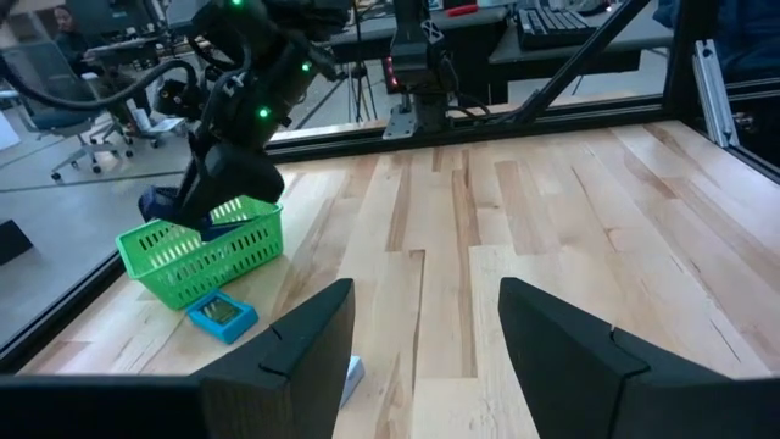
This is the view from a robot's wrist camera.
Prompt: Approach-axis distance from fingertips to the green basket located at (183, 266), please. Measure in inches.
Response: 9.2 in

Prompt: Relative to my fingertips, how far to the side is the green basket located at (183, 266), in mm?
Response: Left by 208 mm

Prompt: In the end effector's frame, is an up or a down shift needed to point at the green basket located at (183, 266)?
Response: Down

